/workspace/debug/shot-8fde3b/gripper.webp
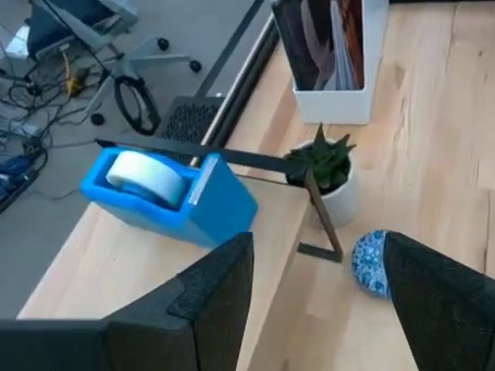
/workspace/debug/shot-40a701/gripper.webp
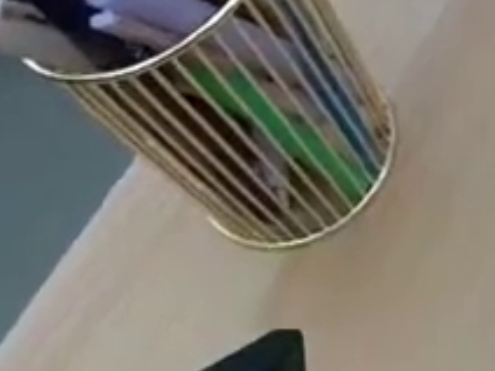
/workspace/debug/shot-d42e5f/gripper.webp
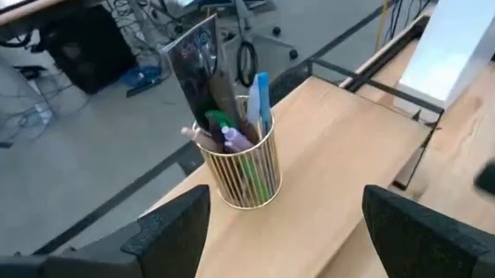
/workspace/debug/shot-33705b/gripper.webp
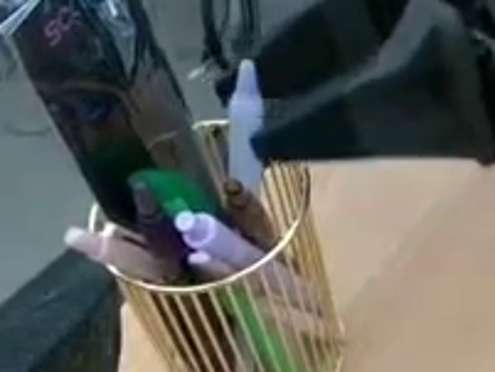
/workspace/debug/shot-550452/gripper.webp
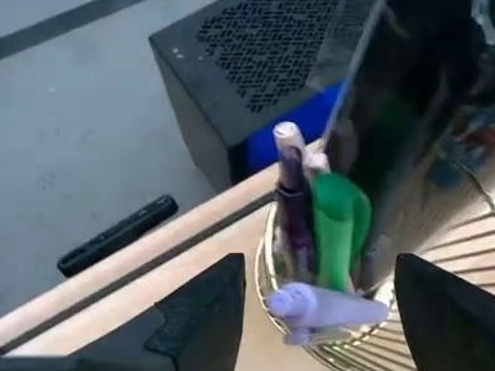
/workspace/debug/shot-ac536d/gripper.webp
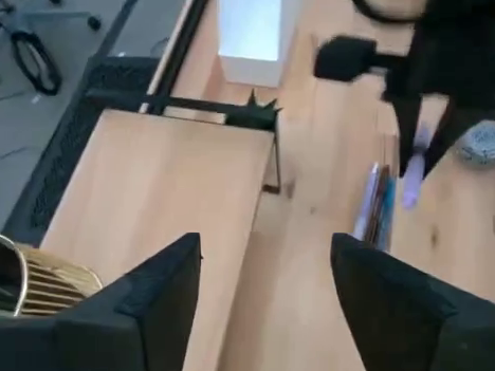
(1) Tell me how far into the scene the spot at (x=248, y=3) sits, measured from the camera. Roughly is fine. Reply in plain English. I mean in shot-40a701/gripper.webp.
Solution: The spot at (x=248, y=3) sits 0.2 meters from the camera.
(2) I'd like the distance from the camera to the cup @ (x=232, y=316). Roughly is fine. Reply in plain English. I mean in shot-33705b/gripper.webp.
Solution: The camera is separated from the cup @ (x=232, y=316) by 0.3 meters.
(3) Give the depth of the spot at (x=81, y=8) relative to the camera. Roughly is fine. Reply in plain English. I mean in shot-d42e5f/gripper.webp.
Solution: From where the picture was taken, the spot at (x=81, y=8) is about 2.0 meters away.
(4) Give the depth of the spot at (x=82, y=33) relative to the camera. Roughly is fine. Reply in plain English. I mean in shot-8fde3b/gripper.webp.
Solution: The camera is separated from the spot at (x=82, y=33) by 1.5 meters.
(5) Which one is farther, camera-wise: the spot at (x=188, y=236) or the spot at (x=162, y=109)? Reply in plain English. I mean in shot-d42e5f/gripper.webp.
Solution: Between the spot at (x=188, y=236) and the spot at (x=162, y=109), the more distant from the lens is the spot at (x=162, y=109).
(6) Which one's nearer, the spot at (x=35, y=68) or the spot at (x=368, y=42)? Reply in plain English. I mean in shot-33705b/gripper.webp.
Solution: Comparing how far the spot at (x=35, y=68) and the spot at (x=368, y=42) are from the camera, the nearer is the spot at (x=35, y=68).
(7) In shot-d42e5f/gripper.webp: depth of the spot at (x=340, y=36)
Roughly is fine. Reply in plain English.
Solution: The camera is separated from the spot at (x=340, y=36) by 2.3 meters.
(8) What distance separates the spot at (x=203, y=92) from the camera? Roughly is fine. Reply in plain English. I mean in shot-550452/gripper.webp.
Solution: The spot at (x=203, y=92) has a depth from the camera of 0.7 meters.
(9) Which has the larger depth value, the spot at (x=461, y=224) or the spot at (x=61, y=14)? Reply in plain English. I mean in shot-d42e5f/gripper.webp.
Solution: Between the spot at (x=461, y=224) and the spot at (x=61, y=14), the greater distance from the camera belongs to the spot at (x=61, y=14).
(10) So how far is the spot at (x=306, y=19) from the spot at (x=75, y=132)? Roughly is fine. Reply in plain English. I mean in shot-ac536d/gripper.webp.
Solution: The spot at (x=306, y=19) and the spot at (x=75, y=132) sit about 0.6 meters from each other.
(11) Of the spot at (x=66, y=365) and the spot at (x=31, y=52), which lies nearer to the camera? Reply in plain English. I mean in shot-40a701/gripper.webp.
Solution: Comparing how far the spot at (x=66, y=365) and the spot at (x=31, y=52) are from the camera, the nearer is the spot at (x=31, y=52).
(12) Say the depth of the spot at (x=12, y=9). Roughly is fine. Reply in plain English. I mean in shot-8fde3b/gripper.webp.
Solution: The spot at (x=12, y=9) appears at a camera distance of 3.0 meters.
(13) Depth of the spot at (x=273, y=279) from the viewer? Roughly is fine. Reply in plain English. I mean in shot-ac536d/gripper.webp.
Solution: The distance from the camera to the spot at (x=273, y=279) is 0.4 meters.
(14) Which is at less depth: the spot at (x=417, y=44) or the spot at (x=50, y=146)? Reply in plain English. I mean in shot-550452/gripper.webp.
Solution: Looking at the spot at (x=417, y=44) and the spot at (x=50, y=146), the camera sits closer to the spot at (x=417, y=44).
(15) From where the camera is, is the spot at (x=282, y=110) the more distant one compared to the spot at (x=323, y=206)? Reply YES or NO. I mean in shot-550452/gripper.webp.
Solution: YES
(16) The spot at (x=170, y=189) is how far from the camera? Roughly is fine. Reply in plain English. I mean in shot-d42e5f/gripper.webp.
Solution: In camera coordinates, the spot at (x=170, y=189) has a depth of 1.6 meters.
